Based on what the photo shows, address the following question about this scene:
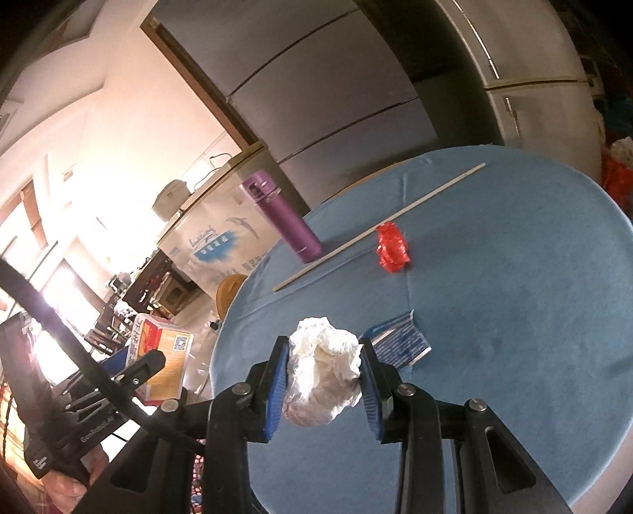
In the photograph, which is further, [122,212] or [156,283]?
[122,212]

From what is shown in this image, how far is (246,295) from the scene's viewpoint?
598 millimetres

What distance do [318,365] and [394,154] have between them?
792mm

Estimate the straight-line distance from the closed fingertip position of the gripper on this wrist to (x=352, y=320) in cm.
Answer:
23.3

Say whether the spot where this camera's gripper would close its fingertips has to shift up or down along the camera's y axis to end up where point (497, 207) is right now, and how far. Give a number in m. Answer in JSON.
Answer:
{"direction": "up", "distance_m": 0.159}

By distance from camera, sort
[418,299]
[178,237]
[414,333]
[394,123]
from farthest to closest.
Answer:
[178,237] > [394,123] > [418,299] > [414,333]

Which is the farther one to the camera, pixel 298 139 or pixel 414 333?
pixel 298 139

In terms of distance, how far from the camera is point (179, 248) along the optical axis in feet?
4.88

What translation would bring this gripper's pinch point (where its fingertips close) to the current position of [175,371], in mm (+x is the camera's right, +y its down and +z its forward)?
(-133, 47, 51)

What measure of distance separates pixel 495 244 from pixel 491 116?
0.63 meters

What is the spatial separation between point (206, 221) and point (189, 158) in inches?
36.36

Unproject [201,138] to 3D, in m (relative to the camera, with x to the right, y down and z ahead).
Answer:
(-0.930, -1.095, 1.491)

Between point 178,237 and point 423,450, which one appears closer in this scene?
point 423,450

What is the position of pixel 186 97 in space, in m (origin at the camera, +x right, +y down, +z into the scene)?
(-1.010, -1.373, 1.227)

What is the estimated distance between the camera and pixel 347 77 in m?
0.54

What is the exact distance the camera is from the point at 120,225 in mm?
2572

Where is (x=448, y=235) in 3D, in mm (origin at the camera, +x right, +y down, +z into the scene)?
(208, -72, 355)

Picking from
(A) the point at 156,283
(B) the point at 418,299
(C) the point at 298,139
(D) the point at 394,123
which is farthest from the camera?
(A) the point at 156,283

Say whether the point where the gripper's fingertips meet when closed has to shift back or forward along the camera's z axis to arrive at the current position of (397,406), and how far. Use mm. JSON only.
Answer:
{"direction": "back", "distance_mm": 59}

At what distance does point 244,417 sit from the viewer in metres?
0.07

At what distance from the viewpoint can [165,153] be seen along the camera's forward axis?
1633 millimetres

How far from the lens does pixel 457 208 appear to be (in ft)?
1.25

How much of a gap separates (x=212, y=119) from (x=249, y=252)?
1089 millimetres

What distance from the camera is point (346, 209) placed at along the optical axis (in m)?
0.62

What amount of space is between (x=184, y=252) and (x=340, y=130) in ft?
4.36

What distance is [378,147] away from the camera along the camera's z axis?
0.70 metres

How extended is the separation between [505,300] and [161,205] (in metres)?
1.72
